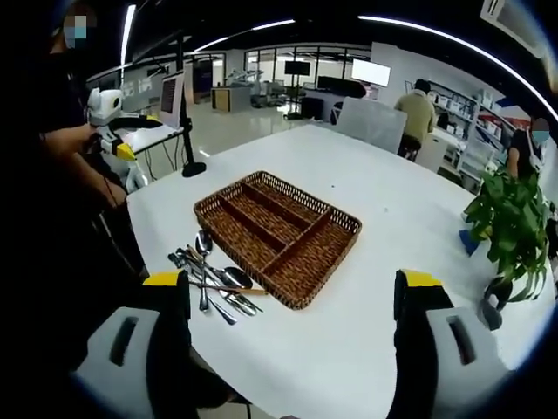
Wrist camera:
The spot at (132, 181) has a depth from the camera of 70.6 cm.
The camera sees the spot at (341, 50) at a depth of 403.2 cm.
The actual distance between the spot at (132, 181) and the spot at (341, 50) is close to 584.9 cm.
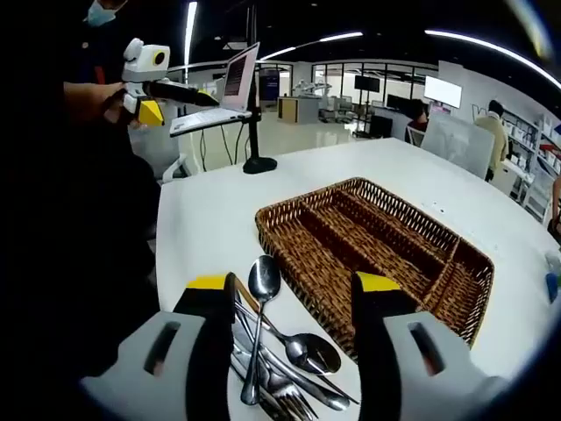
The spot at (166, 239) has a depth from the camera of 28.2 cm.
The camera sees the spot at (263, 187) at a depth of 44.8 cm.
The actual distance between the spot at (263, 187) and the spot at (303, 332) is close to 34.1 cm.
